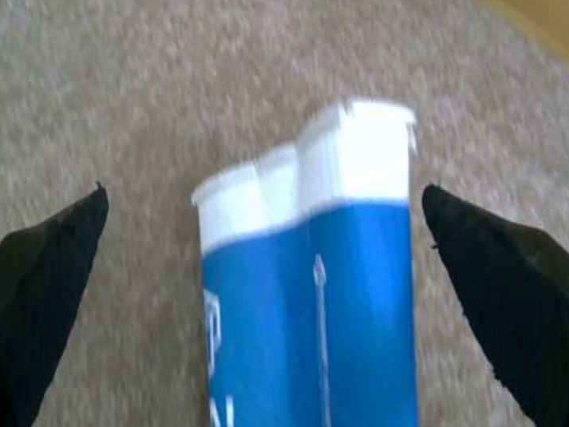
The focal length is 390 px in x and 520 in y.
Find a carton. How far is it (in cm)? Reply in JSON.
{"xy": [315, 298], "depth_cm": 11.5}
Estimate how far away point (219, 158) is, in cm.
19.3
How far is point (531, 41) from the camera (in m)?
0.298
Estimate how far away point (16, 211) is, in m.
0.162
